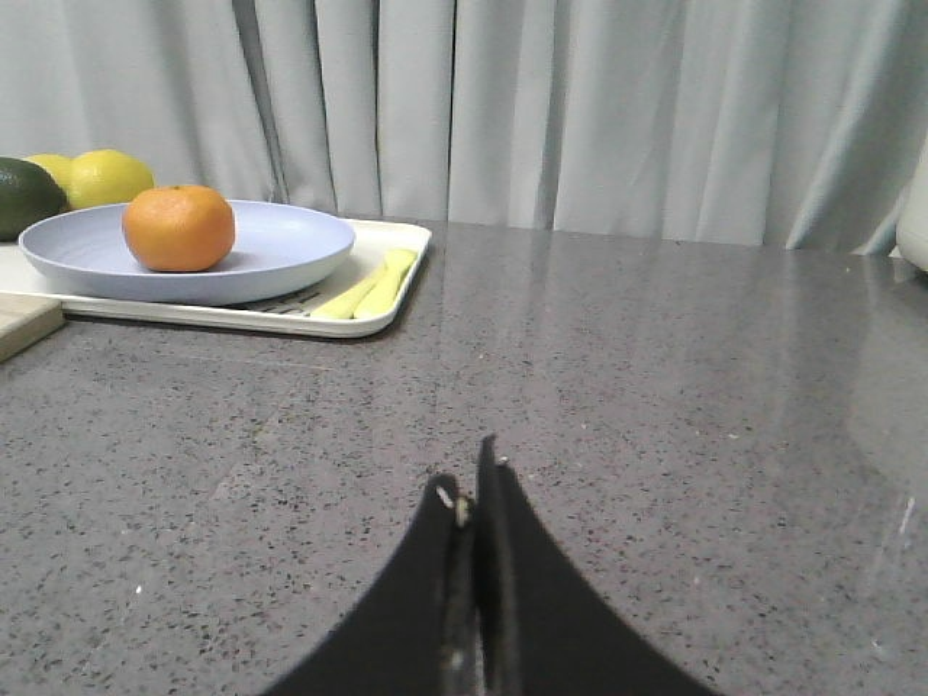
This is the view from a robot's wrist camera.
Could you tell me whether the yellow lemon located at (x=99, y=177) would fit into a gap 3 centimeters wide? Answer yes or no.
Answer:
No
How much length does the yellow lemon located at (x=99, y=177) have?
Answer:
Roughly 6.7 centimeters
